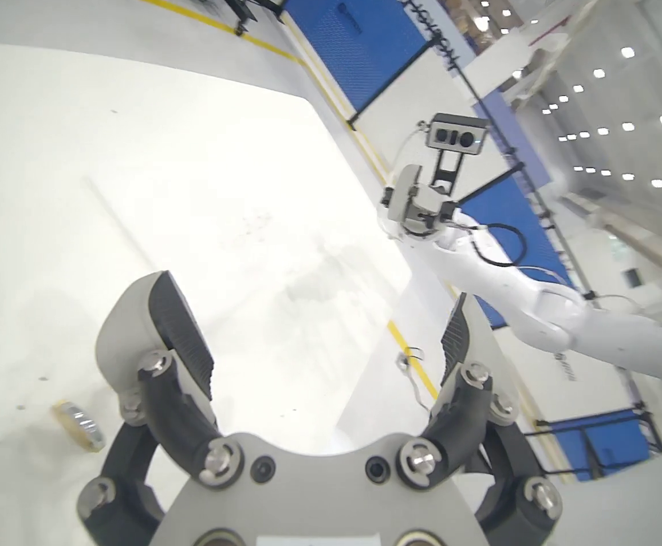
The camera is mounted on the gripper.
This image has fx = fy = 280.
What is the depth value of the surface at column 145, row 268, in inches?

about 10.8 inches

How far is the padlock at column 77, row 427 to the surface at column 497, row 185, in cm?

about 348.8 centimetres

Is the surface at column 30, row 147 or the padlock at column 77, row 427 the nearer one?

the padlock at column 77, row 427

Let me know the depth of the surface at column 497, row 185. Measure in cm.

about 289.2 centimetres

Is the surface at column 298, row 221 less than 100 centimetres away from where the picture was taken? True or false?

true

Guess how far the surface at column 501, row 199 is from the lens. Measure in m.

about 2.917 metres

